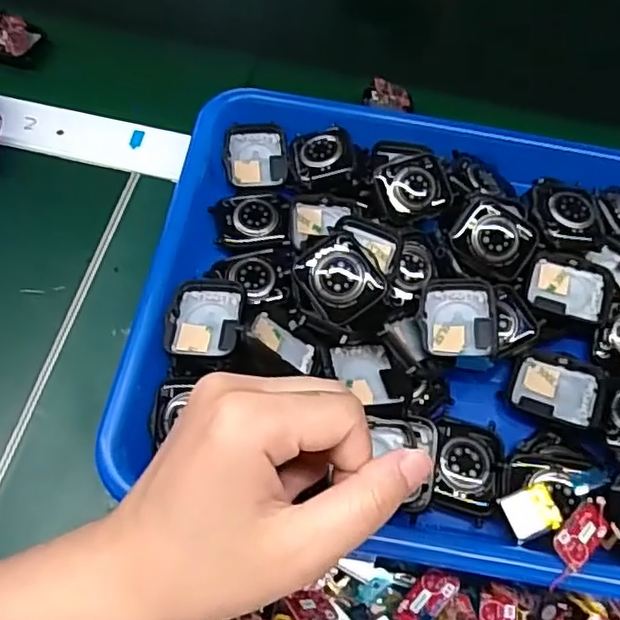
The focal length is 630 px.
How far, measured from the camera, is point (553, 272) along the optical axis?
34.4 centimetres

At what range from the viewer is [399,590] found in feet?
0.926

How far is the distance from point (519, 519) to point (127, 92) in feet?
5.342

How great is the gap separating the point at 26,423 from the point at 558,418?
0.259m

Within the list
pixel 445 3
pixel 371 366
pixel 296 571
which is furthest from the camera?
pixel 445 3

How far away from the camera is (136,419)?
11.12 inches

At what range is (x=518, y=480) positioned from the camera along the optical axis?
289 mm

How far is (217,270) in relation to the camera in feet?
1.082

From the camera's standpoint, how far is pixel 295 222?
1.121 ft

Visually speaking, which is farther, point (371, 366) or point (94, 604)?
point (371, 366)

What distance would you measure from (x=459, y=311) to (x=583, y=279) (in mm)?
73

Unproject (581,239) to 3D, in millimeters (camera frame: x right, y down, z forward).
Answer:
(144, -38, 339)

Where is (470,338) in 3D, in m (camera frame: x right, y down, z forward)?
(0.079, 0.013, 0.318)

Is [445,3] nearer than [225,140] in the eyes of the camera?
No

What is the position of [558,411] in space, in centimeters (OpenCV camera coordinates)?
(11.9, 4.8, 31.2)

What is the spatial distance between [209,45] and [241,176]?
1541 millimetres

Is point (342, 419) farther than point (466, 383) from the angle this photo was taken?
No

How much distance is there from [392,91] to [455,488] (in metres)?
0.265

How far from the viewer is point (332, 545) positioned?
209 millimetres

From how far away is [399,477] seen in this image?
221mm

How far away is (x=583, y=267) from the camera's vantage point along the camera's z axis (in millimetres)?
342

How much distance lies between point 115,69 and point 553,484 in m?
1.613

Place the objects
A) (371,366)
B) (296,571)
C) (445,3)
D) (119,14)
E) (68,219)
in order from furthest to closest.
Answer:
(119,14), (445,3), (68,219), (371,366), (296,571)
